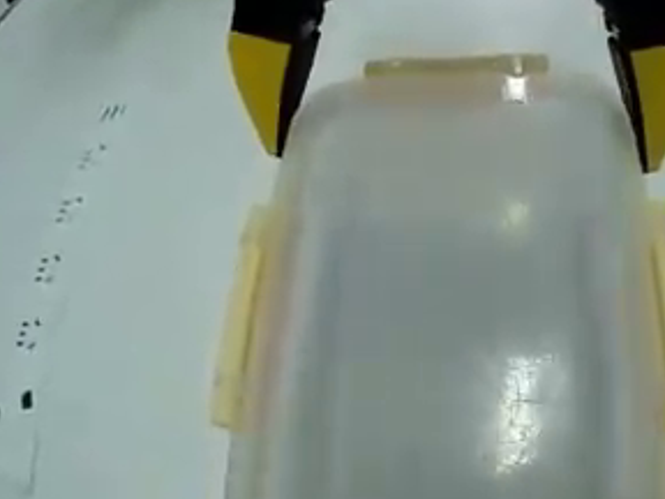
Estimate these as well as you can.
Prompt: Let me know the depth of pixel (114,354). Tell me briefly.
Response: The camera's distance to pixel (114,354) comes out to 23.2 cm.

Prompt: Which has more distance from the camera: pixel (215,380) or pixel (135,294)? Use a full sentence.
Response: Of pixel (135,294) and pixel (215,380), the one sitting further away is pixel (135,294).

Prompt: I'd like to know which is nearer the camera: pixel (158,142) or pixel (548,17). Use a full sentence.
Response: Of the two, pixel (158,142) and pixel (548,17), the one nearest the camera is pixel (548,17).

Prompt: I'm wondering how far pixel (345,5) is from pixel (135,294). Use a full sentence.
Response: In the real scene, pixel (135,294) and pixel (345,5) are separated by 23.4 cm, point to point.

Prompt: In this picture, how far from the camera is pixel (345,5)? Tell me briefly.
Response: Looking through the camera, pixel (345,5) is about 32.1 cm away.

Prompt: What is the true 3D distance from pixel (114,354) to pixel (548,17)? Tell me briefly.
Response: Pixel (114,354) and pixel (548,17) sit about 31.6 cm from each other.

Prompt: please estimate depth for pixel (656,93)
Tell me briefly.
Response: Pixel (656,93) is at a depth of 10.3 cm.

